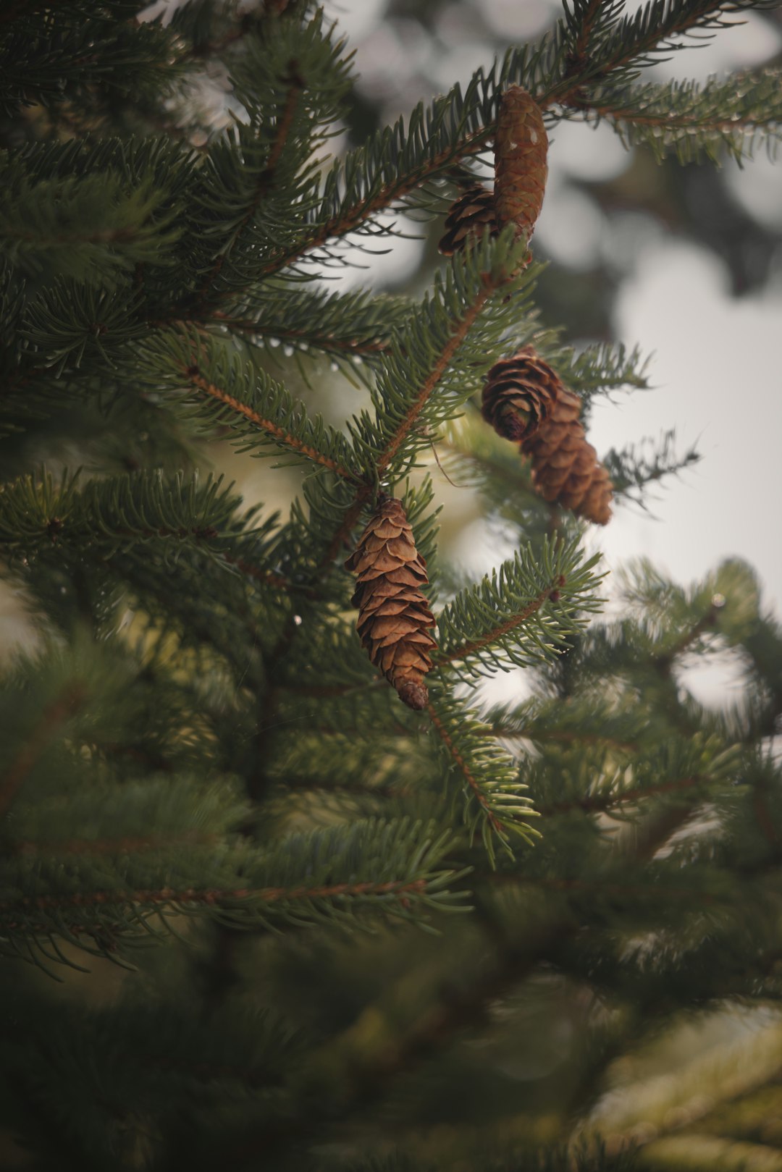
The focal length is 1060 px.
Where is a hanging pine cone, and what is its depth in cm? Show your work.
Pixel: (394, 602)
Edges: (382, 499), (408, 706)
Span in the image = sqrt((408 - 382)^2 + (706 - 499)^2) = 209 px
Real span: about 5.7 cm
Distance from the camera = focal length * real span / span in the image = 1060 * 5.7 / 209 = 28.9 cm
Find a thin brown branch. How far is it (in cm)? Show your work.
Pixel: (410, 418)
Edges: (319, 572), (490, 281)
Span in the image = sqrt((490 - 319)^2 + (572 - 281)^2) = 338 px
Real span: about 8.8 cm
Distance from the camera = focal length * real span / span in the image = 1060 * 8.8 / 338 = 27.6 cm
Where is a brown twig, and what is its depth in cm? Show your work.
Pixel: (264, 422)
Edges: (182, 369), (354, 482)
Span in the image = sqrt((354 - 182)^2 + (482 - 369)^2) = 206 px
Real span: about 5.6 cm
Distance from the camera = focal length * real span / span in the image = 1060 * 5.6 / 206 = 28.8 cm
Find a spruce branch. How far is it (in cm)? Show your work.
Pixel: (447, 346)
Edges: (374, 468), (513, 231)
Span in the image = sqrt((513 - 374)^2 + (468 - 231)^2) = 275 px
Real span: about 6.8 cm
Distance from the camera = focal length * real span / span in the image = 1060 * 6.8 / 275 = 26.2 cm
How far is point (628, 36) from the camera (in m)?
0.315
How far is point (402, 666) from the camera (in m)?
0.288
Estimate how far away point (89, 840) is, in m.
0.256
